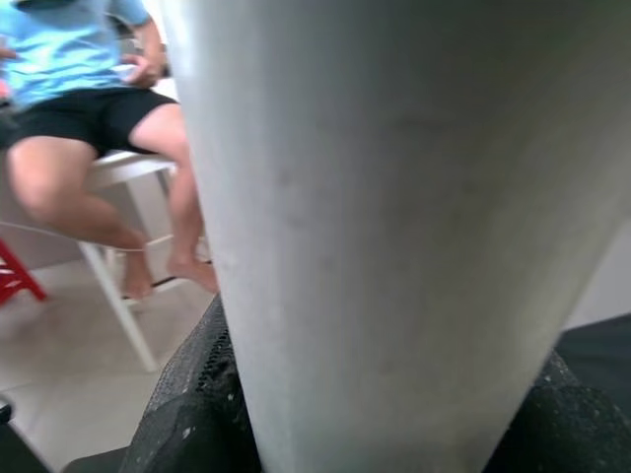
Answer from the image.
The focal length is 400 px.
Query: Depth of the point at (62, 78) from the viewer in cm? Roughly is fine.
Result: 103 centimetres
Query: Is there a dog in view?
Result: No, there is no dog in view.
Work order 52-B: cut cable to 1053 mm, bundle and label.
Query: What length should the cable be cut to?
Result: 1053 mm
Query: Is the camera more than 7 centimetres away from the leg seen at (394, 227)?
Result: no
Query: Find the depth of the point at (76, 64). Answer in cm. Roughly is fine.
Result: 103 centimetres
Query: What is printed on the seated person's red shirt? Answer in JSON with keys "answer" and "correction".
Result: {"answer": null, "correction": "The person's shirt is light blue, not red."}
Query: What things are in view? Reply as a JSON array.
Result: ["large pale grey tapered object", "seated person", "white seat", "red object on the floor", "black gripper parts", "light floor"]
